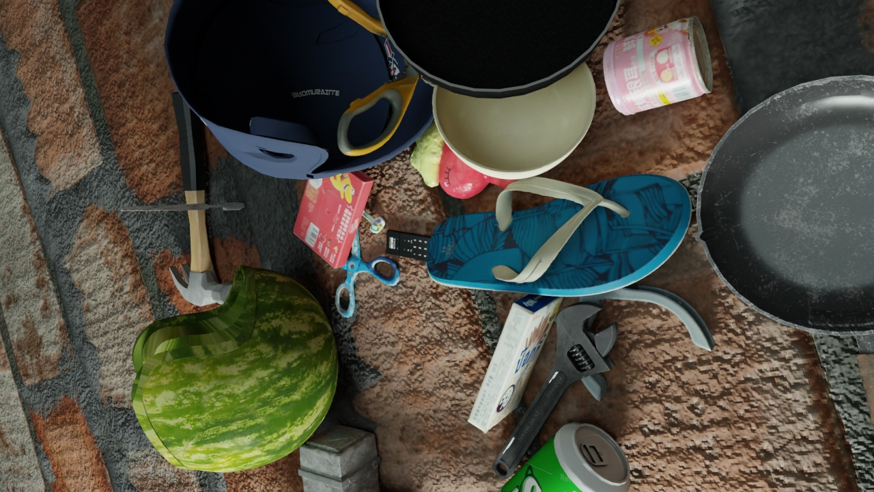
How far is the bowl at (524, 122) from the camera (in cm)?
61.4
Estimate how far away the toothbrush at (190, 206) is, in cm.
86.8
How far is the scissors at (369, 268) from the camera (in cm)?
82.0
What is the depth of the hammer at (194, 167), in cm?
97.3
